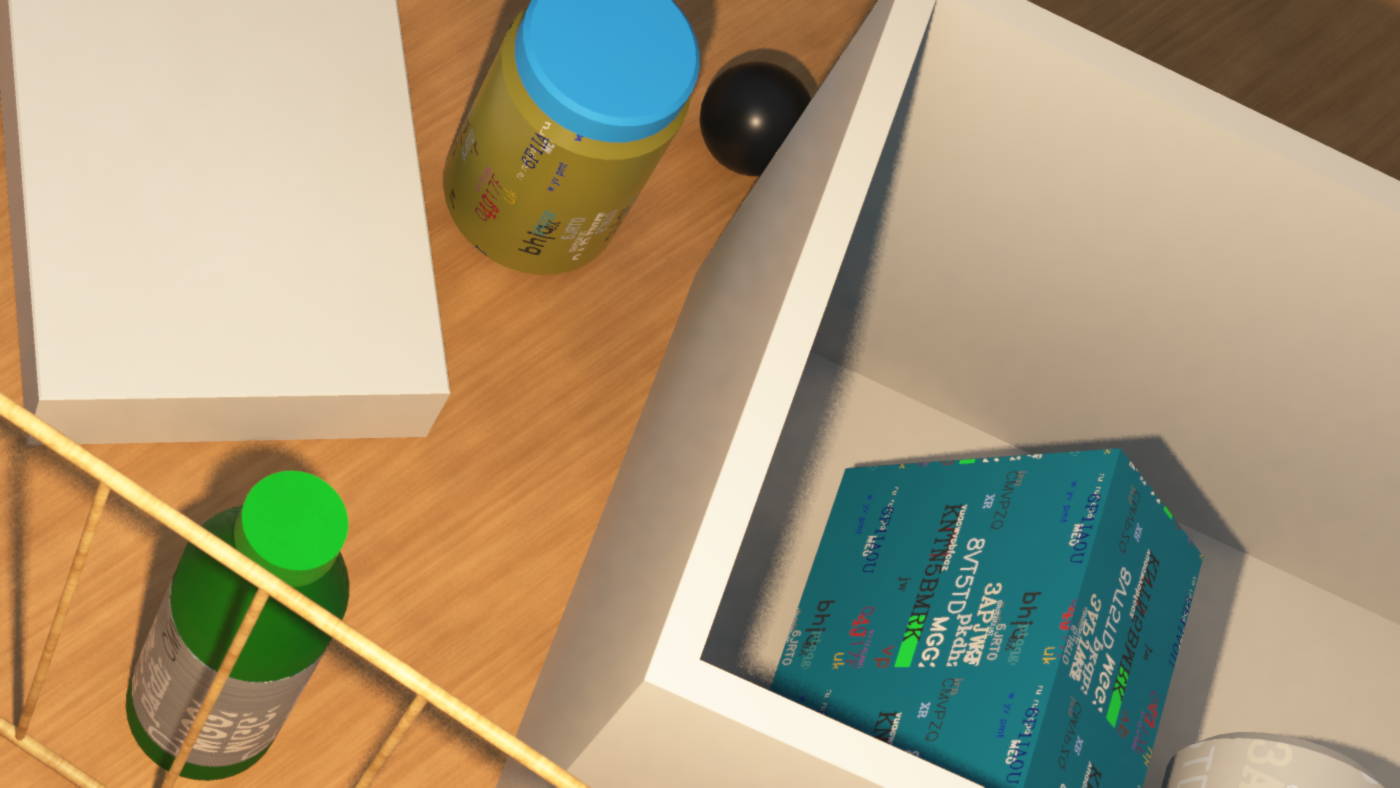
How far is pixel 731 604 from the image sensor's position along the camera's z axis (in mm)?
1036

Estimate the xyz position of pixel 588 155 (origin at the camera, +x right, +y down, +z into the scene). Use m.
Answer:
(-0.037, -0.079, 0.990)

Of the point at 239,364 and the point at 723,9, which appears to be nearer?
the point at 239,364

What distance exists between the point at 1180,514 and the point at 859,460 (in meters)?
0.125

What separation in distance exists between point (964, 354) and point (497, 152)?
183 mm

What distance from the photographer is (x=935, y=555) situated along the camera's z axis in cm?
97.8

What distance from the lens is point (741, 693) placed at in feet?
2.558

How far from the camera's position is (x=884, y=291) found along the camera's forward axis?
41.01 inches

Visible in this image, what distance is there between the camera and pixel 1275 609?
1.104 metres

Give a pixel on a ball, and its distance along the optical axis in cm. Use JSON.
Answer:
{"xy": [751, 114], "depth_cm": 108.2}

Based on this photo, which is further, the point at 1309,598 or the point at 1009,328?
the point at 1309,598

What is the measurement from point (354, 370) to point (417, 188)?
0.247 feet

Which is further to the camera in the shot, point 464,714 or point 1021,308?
point 1021,308

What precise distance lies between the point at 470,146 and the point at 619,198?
56 mm

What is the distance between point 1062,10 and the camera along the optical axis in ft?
3.930

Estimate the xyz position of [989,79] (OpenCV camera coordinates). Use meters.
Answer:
(0.090, -0.098, 0.926)

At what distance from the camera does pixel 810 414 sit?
107.8cm

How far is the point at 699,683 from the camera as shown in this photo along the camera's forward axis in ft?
2.550
